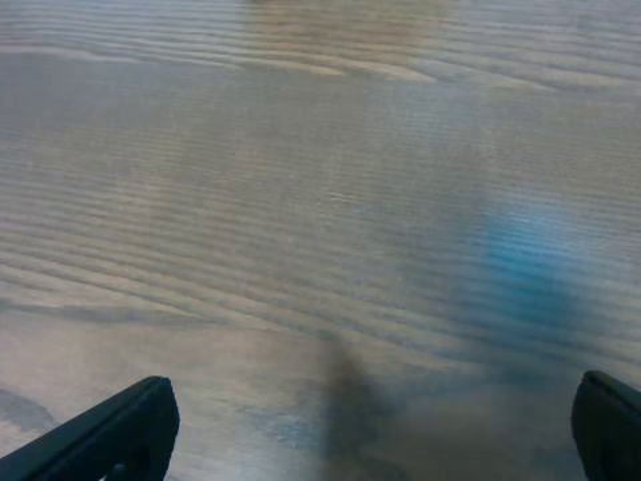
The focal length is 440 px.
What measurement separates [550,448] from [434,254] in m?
0.095

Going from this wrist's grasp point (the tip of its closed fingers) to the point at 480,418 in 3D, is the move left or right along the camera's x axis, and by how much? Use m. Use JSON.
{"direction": "right", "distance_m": 0.055}

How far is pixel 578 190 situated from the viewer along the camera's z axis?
214 millimetres

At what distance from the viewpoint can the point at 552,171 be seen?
0.732 ft

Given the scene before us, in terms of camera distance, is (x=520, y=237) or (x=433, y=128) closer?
(x=520, y=237)

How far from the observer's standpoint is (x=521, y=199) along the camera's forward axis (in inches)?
8.55

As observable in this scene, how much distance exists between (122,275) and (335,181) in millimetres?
122

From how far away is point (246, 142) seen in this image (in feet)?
0.890

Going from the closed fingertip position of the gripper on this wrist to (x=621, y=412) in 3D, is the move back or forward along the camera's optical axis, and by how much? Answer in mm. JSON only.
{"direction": "back", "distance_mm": 28}

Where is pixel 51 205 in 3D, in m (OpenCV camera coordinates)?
(-0.156, -0.021, 0.269)

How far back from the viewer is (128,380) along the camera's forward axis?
0.203 m

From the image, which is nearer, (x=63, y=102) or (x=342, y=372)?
(x=342, y=372)

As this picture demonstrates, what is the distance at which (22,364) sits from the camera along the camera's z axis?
21.7cm

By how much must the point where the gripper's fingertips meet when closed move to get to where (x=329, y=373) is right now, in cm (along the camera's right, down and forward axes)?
(-0.5, 2.4, 9.4)

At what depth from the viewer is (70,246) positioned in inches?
9.86

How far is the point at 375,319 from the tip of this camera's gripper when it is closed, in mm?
104

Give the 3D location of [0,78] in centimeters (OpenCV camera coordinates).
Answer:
(-23.7, -12.1, 34.8)

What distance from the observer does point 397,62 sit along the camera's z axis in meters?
0.289

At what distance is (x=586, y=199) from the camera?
0.211 m

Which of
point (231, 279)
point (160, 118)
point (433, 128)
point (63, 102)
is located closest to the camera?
point (231, 279)

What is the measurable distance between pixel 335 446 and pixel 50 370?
0.138 meters

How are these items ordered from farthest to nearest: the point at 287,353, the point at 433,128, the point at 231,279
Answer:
1. the point at 433,128
2. the point at 231,279
3. the point at 287,353

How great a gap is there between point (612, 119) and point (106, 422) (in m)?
0.279

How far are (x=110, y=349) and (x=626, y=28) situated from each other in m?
0.368

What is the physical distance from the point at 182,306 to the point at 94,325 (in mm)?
44

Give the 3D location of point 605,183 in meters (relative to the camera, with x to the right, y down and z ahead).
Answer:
(0.151, -0.030, 0.213)

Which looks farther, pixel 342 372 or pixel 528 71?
pixel 528 71
